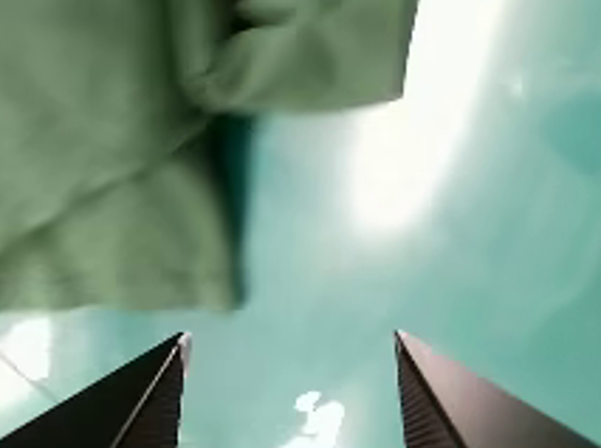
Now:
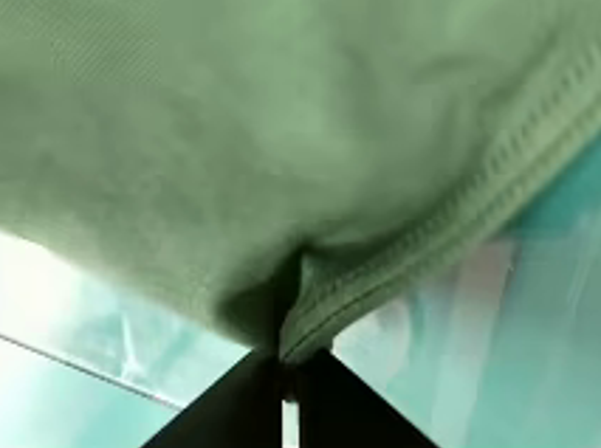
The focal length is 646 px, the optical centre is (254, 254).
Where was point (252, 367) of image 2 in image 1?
on the gripper
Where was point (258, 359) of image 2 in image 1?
on the gripper
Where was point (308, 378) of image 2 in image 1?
on the gripper
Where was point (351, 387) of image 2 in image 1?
on the gripper
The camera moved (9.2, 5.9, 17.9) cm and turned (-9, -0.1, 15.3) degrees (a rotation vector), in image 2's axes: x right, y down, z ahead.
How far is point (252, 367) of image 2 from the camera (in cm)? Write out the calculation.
Same point in image 1: it moves with the camera, so can't triangulate
Depth ≈ 14.2 cm
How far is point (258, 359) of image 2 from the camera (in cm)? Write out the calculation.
Same point in image 1: it moves with the camera, so can't triangulate
Depth ≈ 14.7 cm
